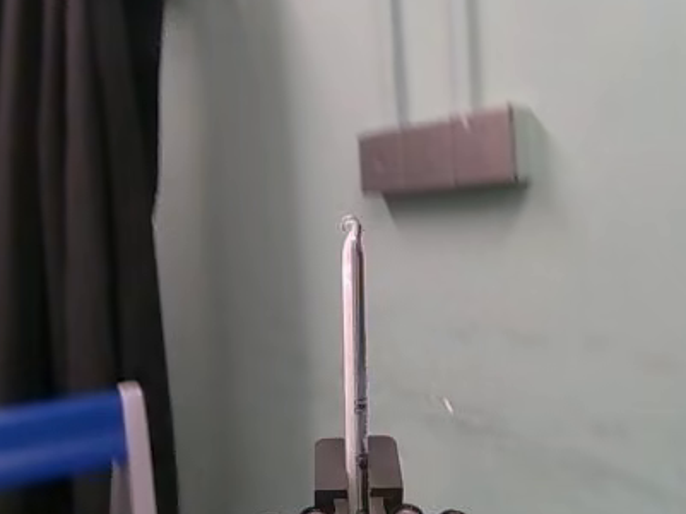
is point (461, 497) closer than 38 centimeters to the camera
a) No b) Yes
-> a) No
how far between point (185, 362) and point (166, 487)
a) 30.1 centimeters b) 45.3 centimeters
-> b) 45.3 centimeters
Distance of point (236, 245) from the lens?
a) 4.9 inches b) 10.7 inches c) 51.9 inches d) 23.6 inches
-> c) 51.9 inches
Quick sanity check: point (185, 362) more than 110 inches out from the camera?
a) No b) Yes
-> a) No
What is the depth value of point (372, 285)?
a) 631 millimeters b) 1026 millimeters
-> b) 1026 millimeters
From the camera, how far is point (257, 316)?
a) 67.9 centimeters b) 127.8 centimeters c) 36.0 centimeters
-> b) 127.8 centimeters
